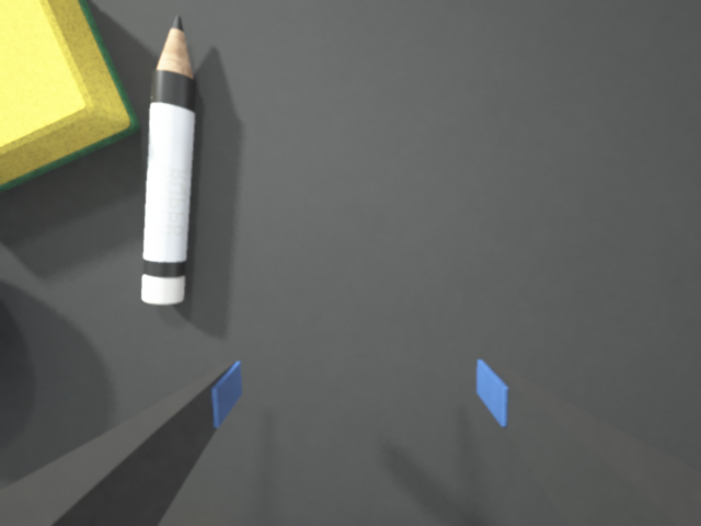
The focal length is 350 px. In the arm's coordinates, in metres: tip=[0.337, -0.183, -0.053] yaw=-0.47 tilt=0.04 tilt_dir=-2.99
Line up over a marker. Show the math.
Marker: at (169, 172)
Where the gripper would land: (360, 342)
Offset right in the picture ≈ -0.083 m
Offset up in the picture ≈ 0.084 m
Picture right, in the arm's axes = (cos(yaw), sin(yaw)) = (cos(-0.47), sin(-0.47)) = (0.892, -0.453)
Picture up, in the arm's axes = (-sin(yaw), cos(yaw)) = (0.453, 0.892)
Move = offset right · picture right + offset up · picture up = -0.083 · (0.892, -0.453) + 0.084 · (0.453, 0.892) = (-0.036, 0.113) m
Goal = tip + move = (0.337, -0.183) + (-0.036, 0.113) = (0.301, -0.070) m
Length of the move = √((-0.036)² + 0.113²) = 0.119 m
Lined up already (within 0.02 m)? 0.119 ≥ 0.02, so no
